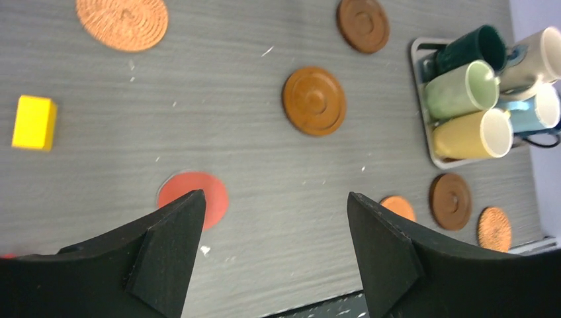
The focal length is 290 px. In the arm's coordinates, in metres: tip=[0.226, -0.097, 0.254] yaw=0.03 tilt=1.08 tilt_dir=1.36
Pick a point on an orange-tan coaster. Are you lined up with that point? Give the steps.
Orange-tan coaster: at (125, 23)
Spot straight below the gripper: (200, 200)
Offset right in the image ~ -0.102 m
Offset up in the image ~ 0.213 m
Image right, in the arm's axes = (cos(yaw), sin(yaw)) = (cos(0.03), sin(0.03)) = (1.000, 0.030)
Image up, in the arm's axes = (-sin(yaw), cos(yaw)) = (-0.030, 1.000)
Move = offset right * image right + offset up * image up = -0.102 * (1.000, 0.030) + 0.213 * (-0.030, 1.000) = (-0.108, 0.210) m
Goal = tip + move = (0.226, -0.097) + (-0.108, 0.210) = (0.118, 0.113) m
Length of the move = sqrt((-0.108)**2 + 0.210**2) = 0.236 m
Lined up (within 0.02 m)? 0.236 >= 0.02, so no
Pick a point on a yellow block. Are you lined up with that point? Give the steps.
Yellow block: at (36, 116)
Spot straight below the gripper: (200, 200)
Offset right in the image ~ -0.170 m
Offset up in the image ~ 0.082 m
Image right, in the arm's axes = (cos(yaw), sin(yaw)) = (cos(0.03), sin(0.03)) = (1.000, 0.030)
Image up, in the arm's axes = (-sin(yaw), cos(yaw)) = (-0.030, 1.000)
Move = offset right * image right + offset up * image up = -0.170 * (1.000, 0.030) + 0.082 * (-0.030, 1.000) = (-0.172, 0.077) m
Goal = tip + move = (0.226, -0.097) + (-0.172, 0.077) = (0.054, -0.020) m
Length of the move = sqrt((-0.172)**2 + 0.077**2) = 0.188 m
Lined up (within 0.02 m)? 0.188 >= 0.02, so no
